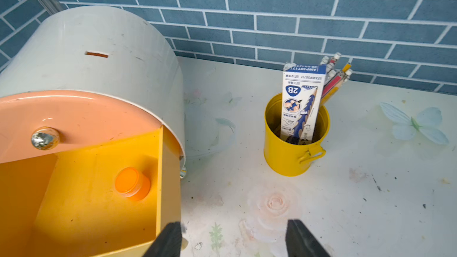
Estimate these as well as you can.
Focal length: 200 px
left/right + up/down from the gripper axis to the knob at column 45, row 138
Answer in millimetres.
192 millimetres left, 24 millimetres down
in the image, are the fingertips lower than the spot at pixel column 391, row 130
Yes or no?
yes
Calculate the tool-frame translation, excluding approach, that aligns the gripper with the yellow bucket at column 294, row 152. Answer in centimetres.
9.6 centimetres right, 8.8 centimetres down
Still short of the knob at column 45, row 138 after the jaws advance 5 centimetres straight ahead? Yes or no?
yes
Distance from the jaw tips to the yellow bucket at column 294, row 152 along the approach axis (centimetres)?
17.8 centimetres
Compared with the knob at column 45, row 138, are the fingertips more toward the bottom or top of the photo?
bottom
